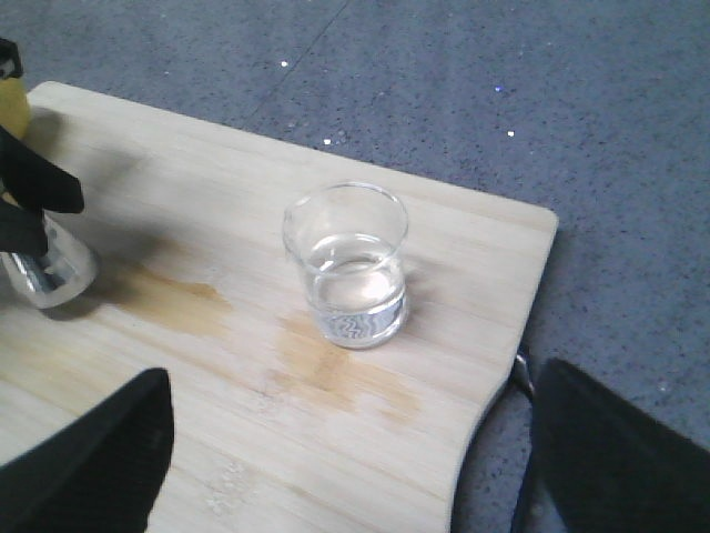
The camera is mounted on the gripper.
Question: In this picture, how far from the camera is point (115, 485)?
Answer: 8.8 centimeters.

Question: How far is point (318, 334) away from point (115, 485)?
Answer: 16.4 centimeters.

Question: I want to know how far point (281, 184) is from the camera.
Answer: 31.6 centimeters.

